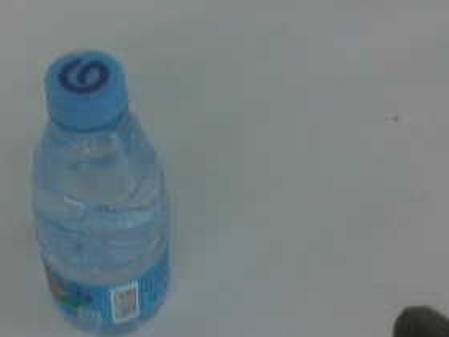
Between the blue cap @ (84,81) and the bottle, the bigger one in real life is the bottle.
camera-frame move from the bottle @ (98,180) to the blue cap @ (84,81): 0 cm left, 4 cm up and 1 cm back
